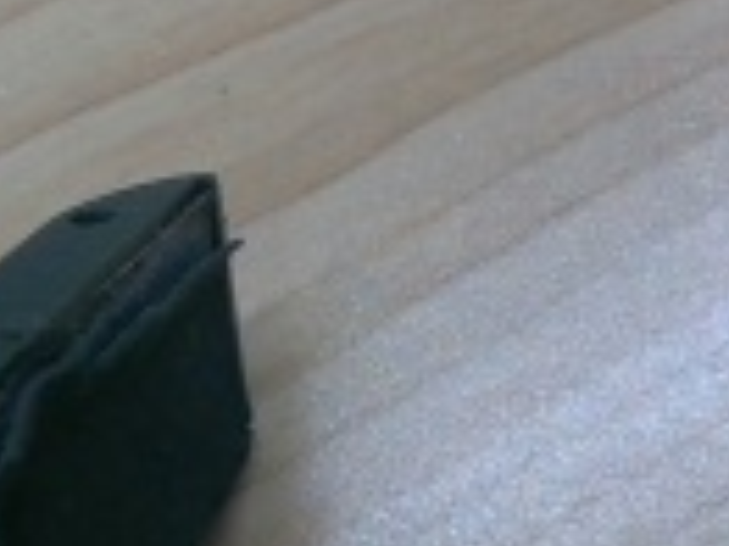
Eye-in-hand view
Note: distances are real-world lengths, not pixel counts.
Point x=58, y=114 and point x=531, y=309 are 2.0 inches apart.
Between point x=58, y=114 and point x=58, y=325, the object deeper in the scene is point x=58, y=114.
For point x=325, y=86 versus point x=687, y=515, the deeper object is point x=325, y=86.
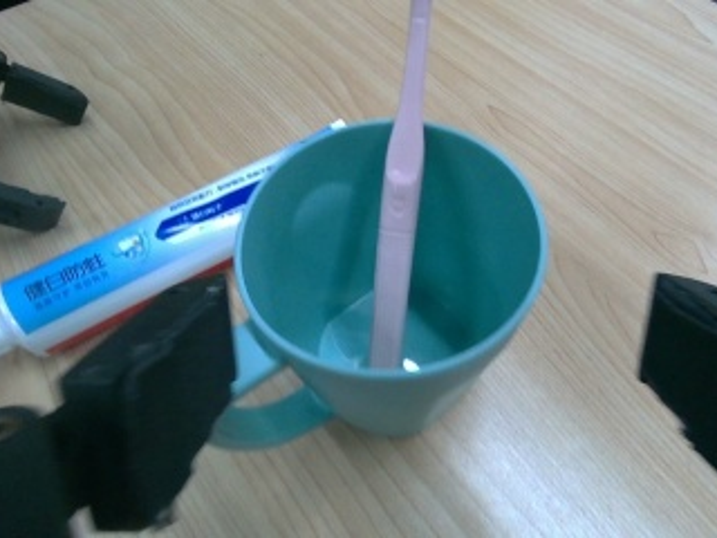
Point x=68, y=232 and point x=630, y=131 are 12.9 inches apart.
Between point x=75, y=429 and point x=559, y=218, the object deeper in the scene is point x=559, y=218.
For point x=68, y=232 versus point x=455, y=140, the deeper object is point x=68, y=232.
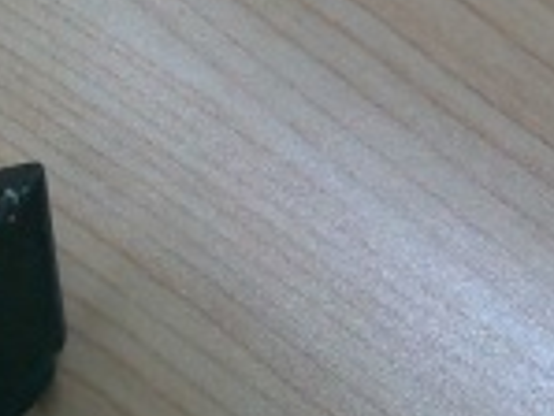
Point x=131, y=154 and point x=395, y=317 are 1.6 inches apart.
